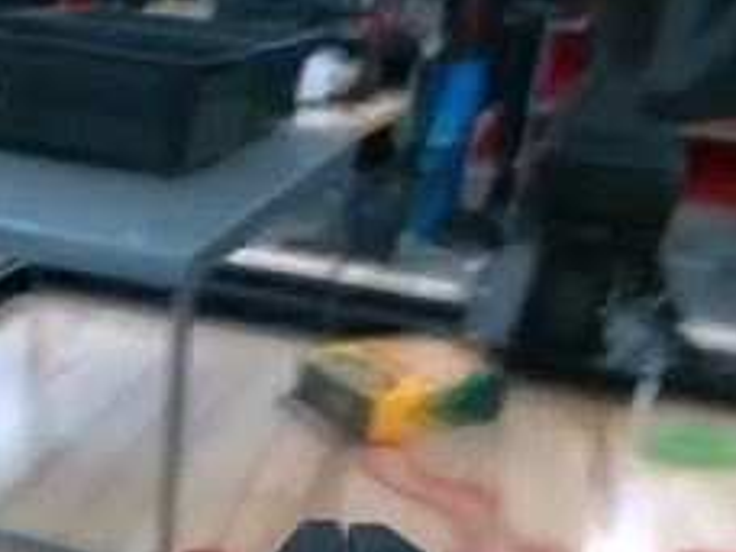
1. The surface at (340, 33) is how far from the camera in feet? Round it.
about 8 feet
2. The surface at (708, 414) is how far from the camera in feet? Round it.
about 2 feet
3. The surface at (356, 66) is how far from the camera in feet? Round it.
about 8 feet
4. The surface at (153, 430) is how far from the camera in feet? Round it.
about 2 feet
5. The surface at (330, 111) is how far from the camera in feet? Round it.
about 7 feet
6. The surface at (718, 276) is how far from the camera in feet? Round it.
about 13 feet
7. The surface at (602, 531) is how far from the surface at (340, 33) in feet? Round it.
about 6 feet
